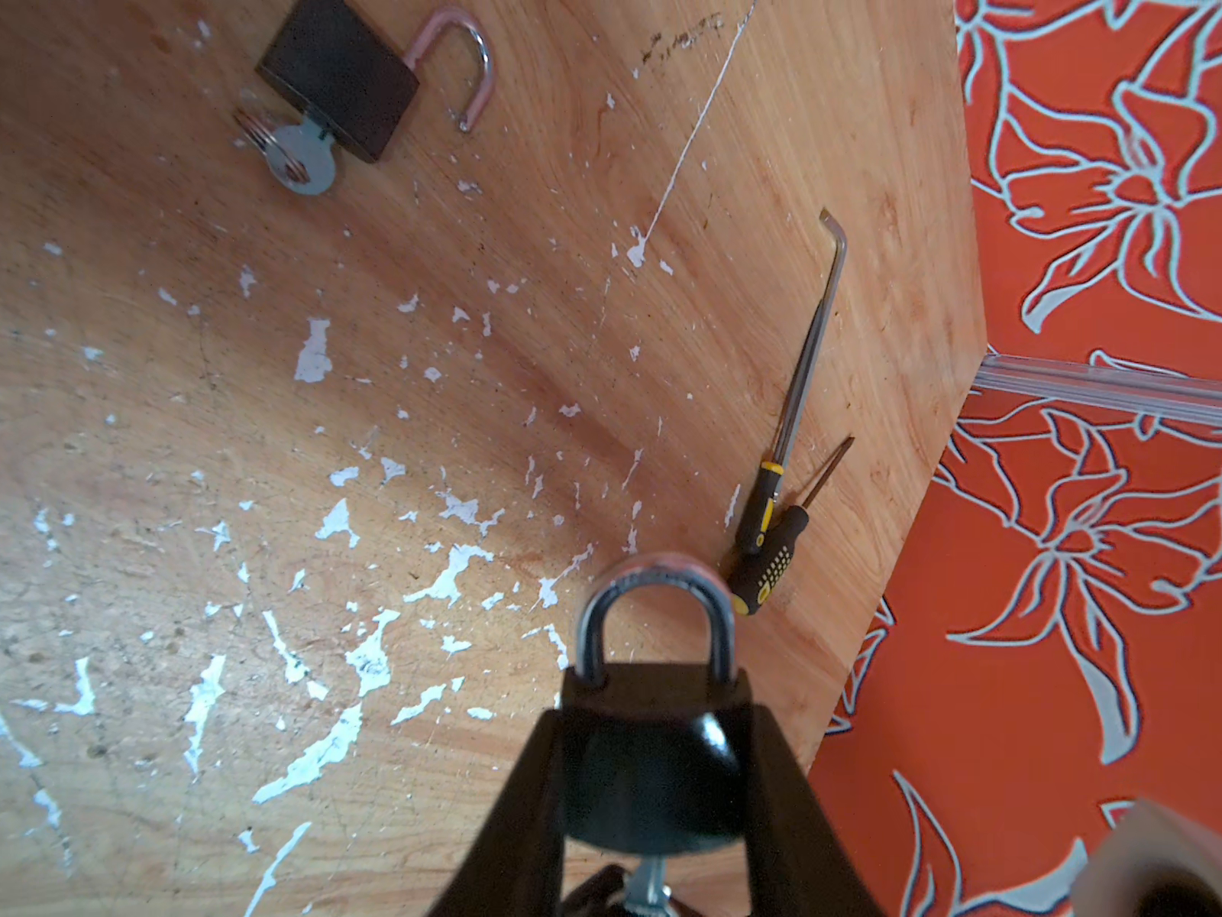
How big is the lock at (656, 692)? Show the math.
True size ≈ 4.7 cm
Edges: (656, 554), (656, 855)
Size in pixels = 855 − 554 = 301 px
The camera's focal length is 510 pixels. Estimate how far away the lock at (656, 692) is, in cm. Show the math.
Distance from the camera = focal length × true size / size in pixels = 510 × 4.7 / 301 = 8.0 cm
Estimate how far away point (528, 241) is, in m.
0.20
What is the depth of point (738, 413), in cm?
33.1
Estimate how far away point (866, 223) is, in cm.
39.2
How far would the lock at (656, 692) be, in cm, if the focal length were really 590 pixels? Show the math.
Distance from the camera = focal length × true size / size in pixels = 590 × 4.7 / 301 = 9.2 cm
